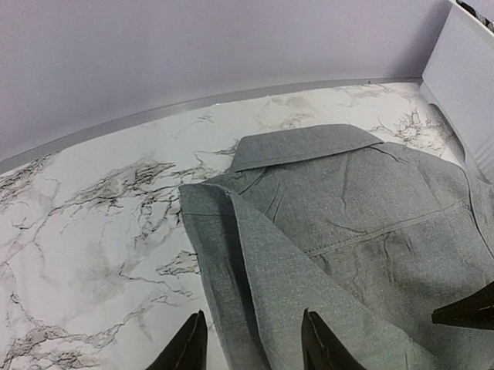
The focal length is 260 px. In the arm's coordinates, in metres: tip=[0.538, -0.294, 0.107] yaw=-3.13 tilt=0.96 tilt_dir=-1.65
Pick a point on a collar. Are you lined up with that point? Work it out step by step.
Collar: at (304, 144)
Spot straight below the gripper: (239, 326)
Gap right in the image ≈ 0.061 m
Gap up in the image ≈ 0.160 m
Image right, in the arm's axes = (cos(yaw), sin(yaw)) = (cos(-3.13), sin(-3.13)) = (-1.000, -0.012)
Image up, in the arm's axes = (-sin(yaw), cos(yaw)) = (0.012, -1.000)
Move = gap right × image right + gap up × image up = 0.061 × (-1.000, -0.012) + 0.160 × (0.012, -1.000) = (-0.059, -0.161) m
New position = tip + move = (0.538, -0.294) + (-0.059, -0.161) = (0.479, -0.455) m
Length of the move = √((-0.059)² + (-0.161)²) = 0.171 m
Lined up (within 0.02 m)? 0.171 ≥ 0.02, so no
